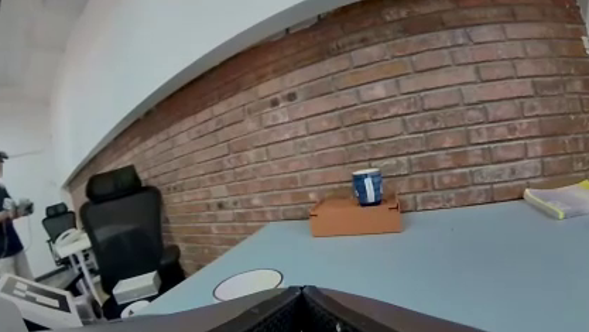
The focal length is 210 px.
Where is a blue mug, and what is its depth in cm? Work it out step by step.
Location: (366, 187)
Edge pixels: (367, 170), (367, 205)
Size in pixels = 205 - 170 = 35 px
Actual size ≈ 8.8 cm
Distance = focal length · actual size / size in pixels = 210 · 8.8 / 35 = 52.8 cm
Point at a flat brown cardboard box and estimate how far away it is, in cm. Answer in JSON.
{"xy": [356, 218], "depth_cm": 53.3}
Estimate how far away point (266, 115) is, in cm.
75.4
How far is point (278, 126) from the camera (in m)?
0.743
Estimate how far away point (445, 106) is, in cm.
51.6
